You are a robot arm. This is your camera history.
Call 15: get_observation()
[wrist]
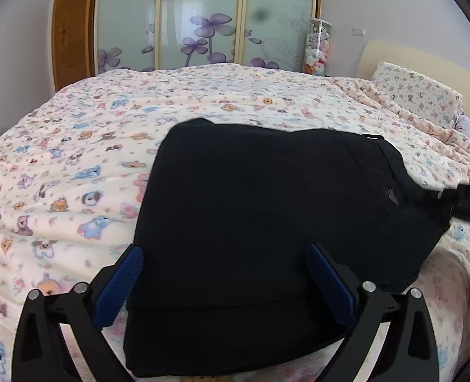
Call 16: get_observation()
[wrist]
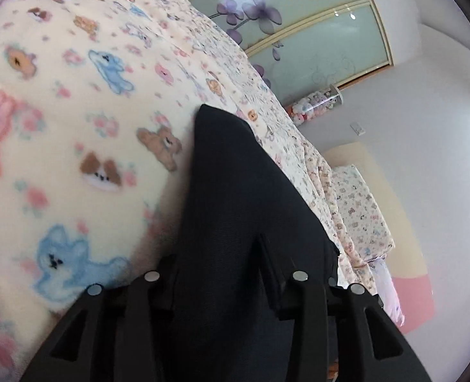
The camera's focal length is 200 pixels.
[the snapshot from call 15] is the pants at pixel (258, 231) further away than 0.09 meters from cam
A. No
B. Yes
B.
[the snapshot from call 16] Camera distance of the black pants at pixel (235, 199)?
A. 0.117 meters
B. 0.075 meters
A.
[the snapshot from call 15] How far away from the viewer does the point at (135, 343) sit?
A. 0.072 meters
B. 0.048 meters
A.
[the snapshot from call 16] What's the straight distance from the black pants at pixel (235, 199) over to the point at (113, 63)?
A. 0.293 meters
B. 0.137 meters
B.
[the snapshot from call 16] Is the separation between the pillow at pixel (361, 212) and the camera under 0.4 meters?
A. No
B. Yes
A.
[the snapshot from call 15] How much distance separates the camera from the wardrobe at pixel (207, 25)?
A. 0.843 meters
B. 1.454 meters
B.
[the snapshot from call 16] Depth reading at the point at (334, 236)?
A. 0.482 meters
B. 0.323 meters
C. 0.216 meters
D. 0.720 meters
D.
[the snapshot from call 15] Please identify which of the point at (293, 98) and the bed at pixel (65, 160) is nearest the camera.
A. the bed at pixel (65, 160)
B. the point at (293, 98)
A.
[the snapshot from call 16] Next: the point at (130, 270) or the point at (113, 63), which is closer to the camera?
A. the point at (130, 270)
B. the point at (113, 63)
A.
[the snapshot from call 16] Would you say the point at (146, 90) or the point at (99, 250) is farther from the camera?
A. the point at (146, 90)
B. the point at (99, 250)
A.
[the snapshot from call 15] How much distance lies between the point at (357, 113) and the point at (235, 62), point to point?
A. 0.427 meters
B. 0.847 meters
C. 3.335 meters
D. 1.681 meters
D.
